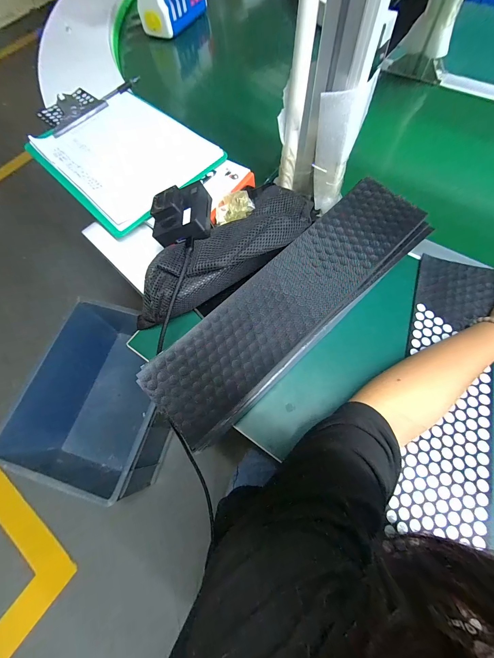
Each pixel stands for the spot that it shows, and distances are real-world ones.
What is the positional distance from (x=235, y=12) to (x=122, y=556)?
2.176 m

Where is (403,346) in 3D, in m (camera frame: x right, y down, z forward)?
(0.206, 0.023, 0.354)

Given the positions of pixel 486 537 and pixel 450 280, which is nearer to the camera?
pixel 486 537

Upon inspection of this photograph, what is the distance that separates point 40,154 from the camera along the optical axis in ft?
1.565

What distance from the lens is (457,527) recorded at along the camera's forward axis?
278 mm

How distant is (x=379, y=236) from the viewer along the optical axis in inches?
13.97

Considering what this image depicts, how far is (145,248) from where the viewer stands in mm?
428

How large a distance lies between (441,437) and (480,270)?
24.8 centimetres

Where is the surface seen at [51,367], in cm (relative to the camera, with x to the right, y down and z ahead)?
(-69.0, 13.5, 95.1)

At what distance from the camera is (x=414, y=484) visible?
296 mm

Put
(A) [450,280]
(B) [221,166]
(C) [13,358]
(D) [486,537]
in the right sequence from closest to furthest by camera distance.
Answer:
(D) [486,537]
(A) [450,280]
(B) [221,166]
(C) [13,358]

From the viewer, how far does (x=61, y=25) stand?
0.713 metres

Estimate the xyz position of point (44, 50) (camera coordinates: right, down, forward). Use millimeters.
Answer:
(-494, -681, 656)

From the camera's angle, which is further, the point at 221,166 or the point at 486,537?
the point at 221,166

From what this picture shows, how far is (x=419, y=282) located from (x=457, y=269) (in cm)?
5.9

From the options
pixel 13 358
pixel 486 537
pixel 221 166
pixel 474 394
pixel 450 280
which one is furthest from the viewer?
pixel 13 358

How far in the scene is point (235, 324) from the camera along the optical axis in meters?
0.318

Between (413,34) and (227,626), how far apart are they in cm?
93.7

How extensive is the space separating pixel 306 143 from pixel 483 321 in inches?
12.62

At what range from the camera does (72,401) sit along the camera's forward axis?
100.8cm

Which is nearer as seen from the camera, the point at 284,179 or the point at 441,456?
the point at 441,456

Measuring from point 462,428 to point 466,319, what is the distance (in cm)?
14.3

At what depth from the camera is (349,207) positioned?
37.4 cm
